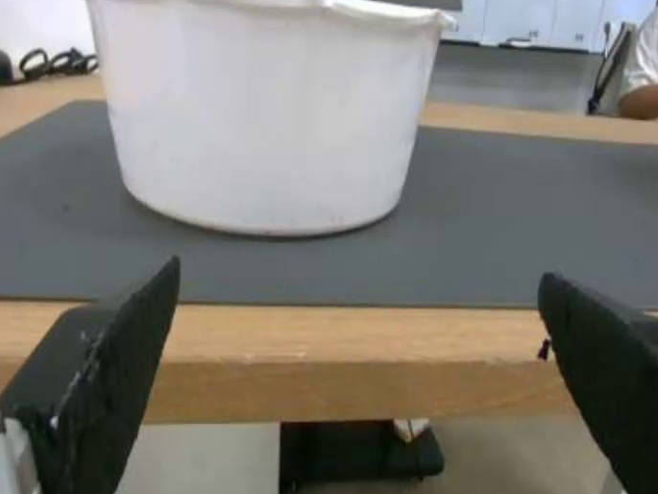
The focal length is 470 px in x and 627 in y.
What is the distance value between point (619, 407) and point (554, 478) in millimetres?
1396

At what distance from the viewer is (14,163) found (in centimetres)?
33.9

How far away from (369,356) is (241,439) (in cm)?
88.6

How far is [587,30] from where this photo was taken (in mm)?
2989

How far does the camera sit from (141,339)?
0.342 ft

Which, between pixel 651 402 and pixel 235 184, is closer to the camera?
pixel 651 402

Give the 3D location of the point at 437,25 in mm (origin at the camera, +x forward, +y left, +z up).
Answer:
(273, -62, 94)

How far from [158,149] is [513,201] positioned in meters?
0.282

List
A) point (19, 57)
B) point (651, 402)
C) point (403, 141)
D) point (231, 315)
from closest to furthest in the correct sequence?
1. point (651, 402)
2. point (231, 315)
3. point (403, 141)
4. point (19, 57)

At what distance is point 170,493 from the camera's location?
40.35 inches

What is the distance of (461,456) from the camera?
131.0 cm

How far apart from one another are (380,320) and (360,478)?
1.067 metres

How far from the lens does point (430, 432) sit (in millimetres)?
1298

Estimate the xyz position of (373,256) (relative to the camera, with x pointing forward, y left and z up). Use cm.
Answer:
(27.9, -2.6, -0.4)

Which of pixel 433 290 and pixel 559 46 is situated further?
pixel 559 46

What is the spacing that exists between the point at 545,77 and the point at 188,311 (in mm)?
3435

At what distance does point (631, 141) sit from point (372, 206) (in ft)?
1.867

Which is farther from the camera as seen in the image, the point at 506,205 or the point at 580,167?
the point at 580,167

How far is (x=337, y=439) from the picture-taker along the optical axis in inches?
49.11

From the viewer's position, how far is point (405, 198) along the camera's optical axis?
367 millimetres

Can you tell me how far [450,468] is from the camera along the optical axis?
4.154 ft

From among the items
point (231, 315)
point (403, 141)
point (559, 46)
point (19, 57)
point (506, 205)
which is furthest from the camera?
point (559, 46)

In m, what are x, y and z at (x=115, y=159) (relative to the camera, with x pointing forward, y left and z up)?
(0.372, 0.170, 0.053)
